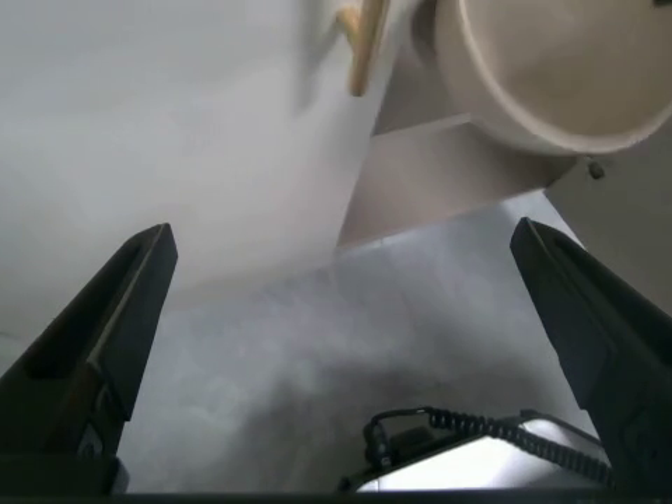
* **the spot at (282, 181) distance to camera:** 35.2 centimetres
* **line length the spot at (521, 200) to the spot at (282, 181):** 63.4 centimetres
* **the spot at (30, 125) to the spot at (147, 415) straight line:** 57.4 centimetres
